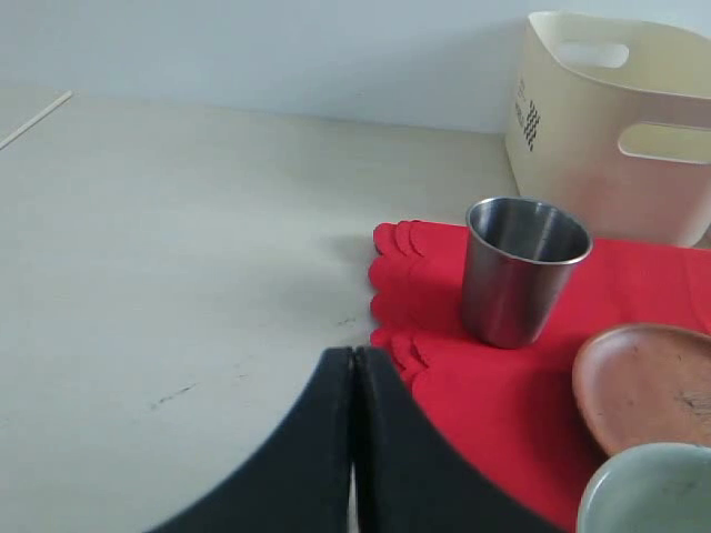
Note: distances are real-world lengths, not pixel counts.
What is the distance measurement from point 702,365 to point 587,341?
0.247ft

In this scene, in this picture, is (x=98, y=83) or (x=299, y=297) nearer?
(x=299, y=297)

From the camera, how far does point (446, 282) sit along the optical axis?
412 millimetres

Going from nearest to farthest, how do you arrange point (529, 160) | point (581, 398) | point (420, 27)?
point (581, 398) < point (529, 160) < point (420, 27)

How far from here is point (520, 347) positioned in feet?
1.206

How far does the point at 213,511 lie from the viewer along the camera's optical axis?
0.200ft

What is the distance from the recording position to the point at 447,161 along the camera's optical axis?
60.2 cm

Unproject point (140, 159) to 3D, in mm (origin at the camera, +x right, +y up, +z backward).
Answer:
(-215, 84, -557)

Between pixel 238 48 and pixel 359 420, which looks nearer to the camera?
pixel 359 420

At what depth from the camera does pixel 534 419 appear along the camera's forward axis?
320mm

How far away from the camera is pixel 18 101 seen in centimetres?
64.8

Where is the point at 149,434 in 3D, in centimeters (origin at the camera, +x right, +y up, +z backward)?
(-11.1, -10.5, -30.0)

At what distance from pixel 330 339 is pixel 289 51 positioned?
39.0 centimetres

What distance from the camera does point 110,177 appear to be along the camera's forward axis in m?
0.523

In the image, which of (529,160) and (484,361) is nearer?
(484,361)

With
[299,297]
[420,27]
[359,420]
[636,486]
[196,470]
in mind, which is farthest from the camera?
[420,27]

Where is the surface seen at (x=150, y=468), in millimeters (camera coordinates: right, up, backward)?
(-104, -116, -284)

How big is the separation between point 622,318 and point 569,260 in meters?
0.117

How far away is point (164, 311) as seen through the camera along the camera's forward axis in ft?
1.242

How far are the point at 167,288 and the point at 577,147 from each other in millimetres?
336

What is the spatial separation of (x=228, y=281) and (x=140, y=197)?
0.150 metres

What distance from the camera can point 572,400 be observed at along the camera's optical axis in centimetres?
33.3

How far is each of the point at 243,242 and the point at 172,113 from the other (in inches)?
11.20
